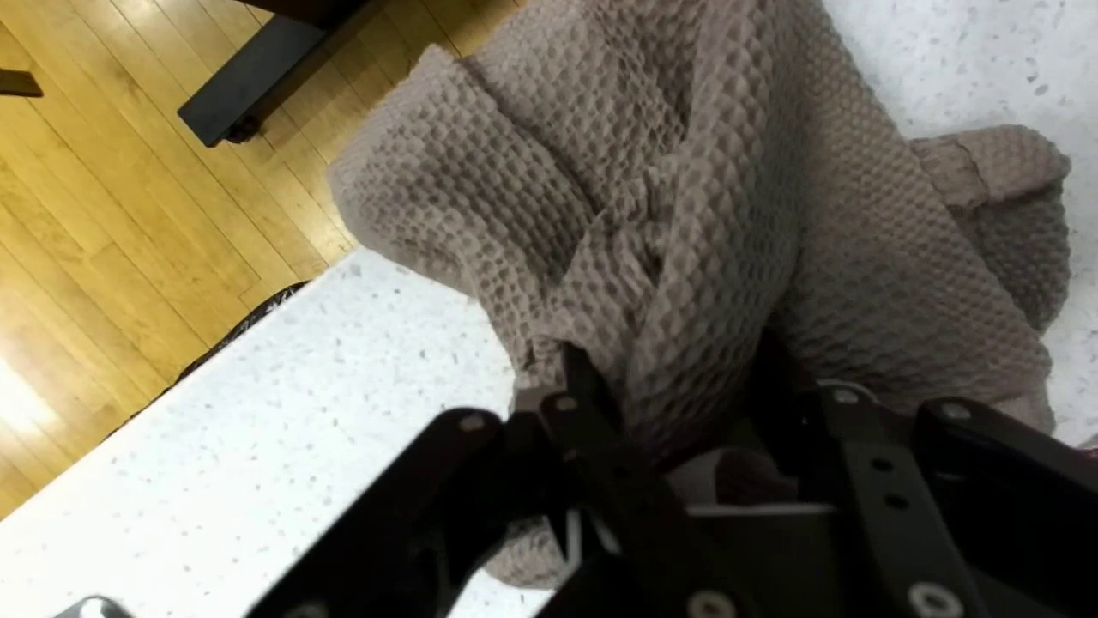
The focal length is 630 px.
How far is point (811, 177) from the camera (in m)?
0.161
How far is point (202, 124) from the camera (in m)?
0.966
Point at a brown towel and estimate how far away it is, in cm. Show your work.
Pixel: (646, 174)
Edges: (357, 235), (1065, 235)
Size in the image = 1065 − 357 = 708 px
Physical size ≈ 19.2 cm
Distance from the camera = focal length × physical size ÷ size in the image = 630 × 19.2 ÷ 708 = 17.1 cm
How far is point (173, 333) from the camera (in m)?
1.144
